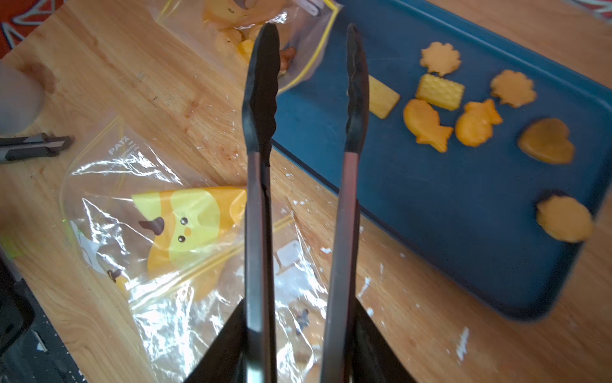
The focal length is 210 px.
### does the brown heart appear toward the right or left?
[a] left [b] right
[b]

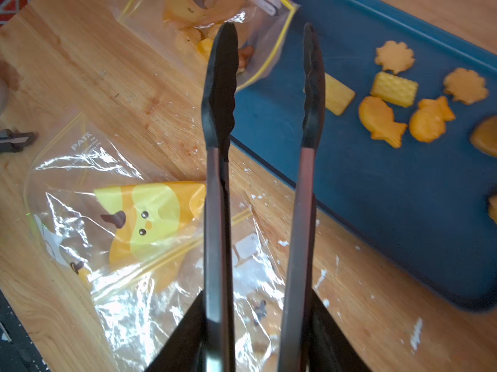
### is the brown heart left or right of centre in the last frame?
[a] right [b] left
[a]

